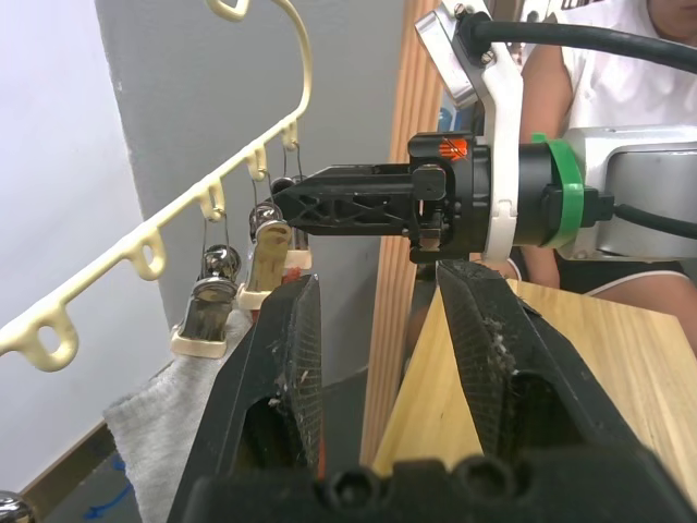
distance camera the spot at (338, 179)
[centimetres]

18.2cm

If I drew a straight line from the spot at (29, 137) to the spot at (410, 170), how long would it be, in centimetres?

72.1cm

how far away is the spot at (396, 121) from the camera in this shot
[centimetres]

41.5cm

What's the straight distance from the spot at (396, 121) over to the spot at (126, 96), in centimetres?

57.0cm

I'm trying to tell which is farther from the camera, the spot at (126, 96) or the spot at (295, 263).

the spot at (126, 96)

